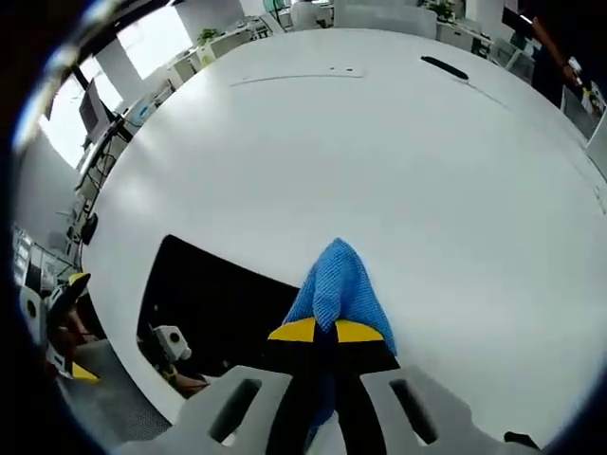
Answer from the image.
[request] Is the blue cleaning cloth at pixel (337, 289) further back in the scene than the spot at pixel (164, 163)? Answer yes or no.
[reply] No
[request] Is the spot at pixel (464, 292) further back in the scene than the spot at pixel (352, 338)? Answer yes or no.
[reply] Yes
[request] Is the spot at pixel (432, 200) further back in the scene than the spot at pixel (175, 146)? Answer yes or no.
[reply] No
